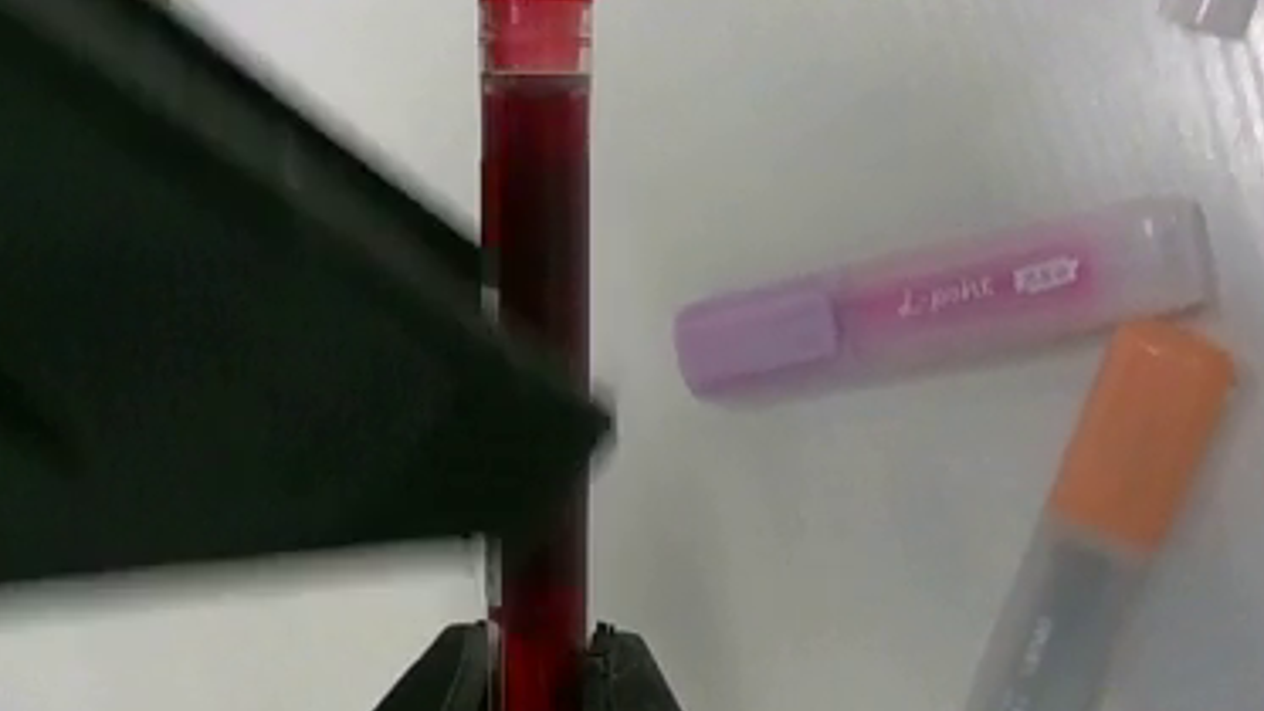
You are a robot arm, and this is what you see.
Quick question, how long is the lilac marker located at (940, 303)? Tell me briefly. 11.7 cm or so.
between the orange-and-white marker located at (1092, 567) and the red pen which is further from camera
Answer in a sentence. The orange-and-white marker, it's more distant.
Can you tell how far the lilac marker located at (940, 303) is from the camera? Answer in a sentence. Its depth is about 27.9 cm.
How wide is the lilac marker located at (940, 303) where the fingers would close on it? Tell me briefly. Around 2.7 cm across.
